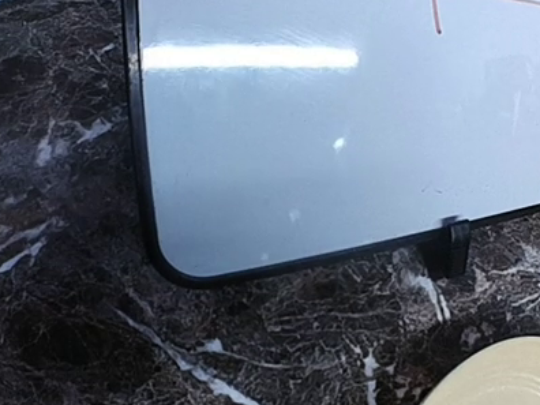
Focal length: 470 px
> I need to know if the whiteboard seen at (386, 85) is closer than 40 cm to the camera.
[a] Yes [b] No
a
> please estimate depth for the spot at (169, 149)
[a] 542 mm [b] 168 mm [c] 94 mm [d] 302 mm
b
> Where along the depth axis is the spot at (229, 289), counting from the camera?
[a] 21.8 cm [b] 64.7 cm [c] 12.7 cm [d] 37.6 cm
a
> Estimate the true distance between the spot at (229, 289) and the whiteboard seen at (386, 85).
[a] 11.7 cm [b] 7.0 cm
a
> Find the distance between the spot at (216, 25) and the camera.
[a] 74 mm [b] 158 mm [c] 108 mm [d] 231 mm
b
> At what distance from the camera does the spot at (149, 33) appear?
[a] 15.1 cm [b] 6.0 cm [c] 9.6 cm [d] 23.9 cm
a
